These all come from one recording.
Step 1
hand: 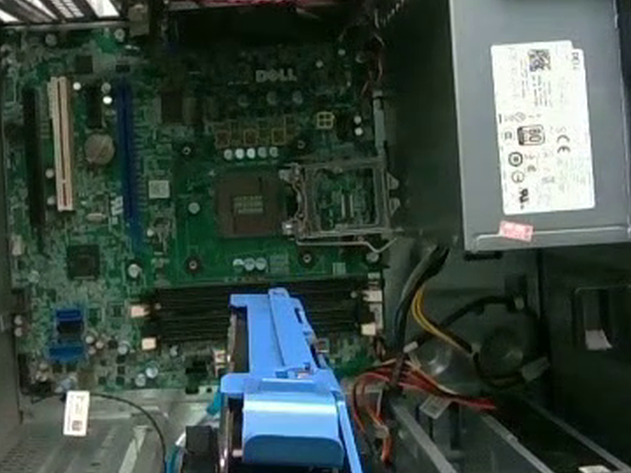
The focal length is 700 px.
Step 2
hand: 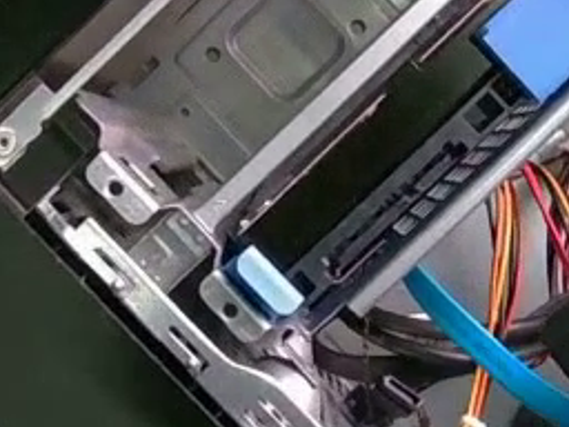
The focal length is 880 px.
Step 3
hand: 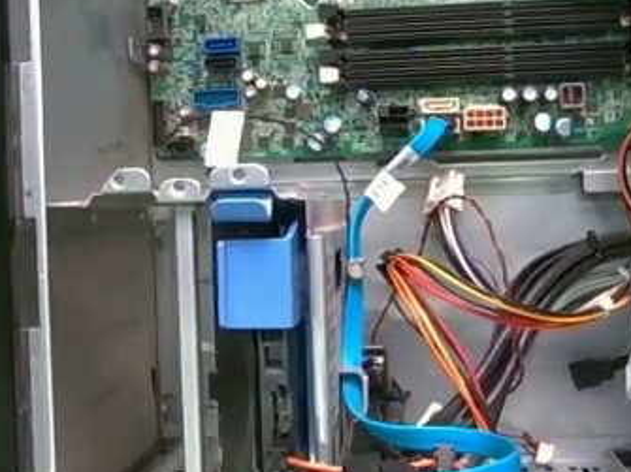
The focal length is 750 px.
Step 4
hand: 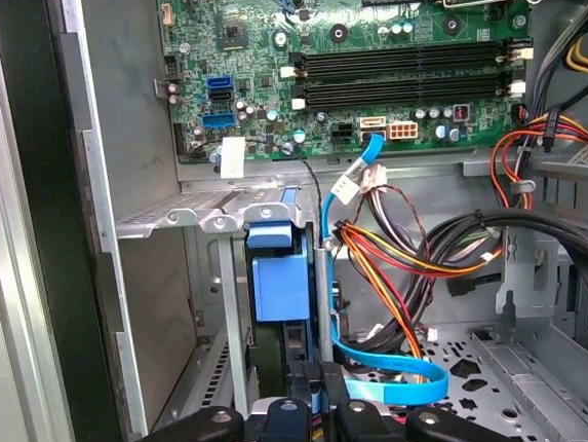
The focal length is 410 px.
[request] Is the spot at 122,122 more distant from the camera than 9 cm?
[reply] yes
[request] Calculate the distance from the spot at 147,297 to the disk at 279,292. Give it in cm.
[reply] 11
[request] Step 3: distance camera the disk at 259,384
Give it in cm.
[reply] 22
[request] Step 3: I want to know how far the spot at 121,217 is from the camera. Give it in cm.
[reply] 34
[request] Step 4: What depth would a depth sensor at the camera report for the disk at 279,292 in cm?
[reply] 16
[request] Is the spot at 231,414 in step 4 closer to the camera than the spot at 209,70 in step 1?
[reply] yes
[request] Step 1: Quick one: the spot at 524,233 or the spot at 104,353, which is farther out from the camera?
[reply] spot at 104,353
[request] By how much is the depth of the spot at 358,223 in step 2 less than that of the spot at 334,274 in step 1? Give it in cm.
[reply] 27
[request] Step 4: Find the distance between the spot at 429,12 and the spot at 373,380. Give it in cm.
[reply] 25
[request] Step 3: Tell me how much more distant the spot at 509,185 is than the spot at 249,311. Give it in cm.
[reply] 13
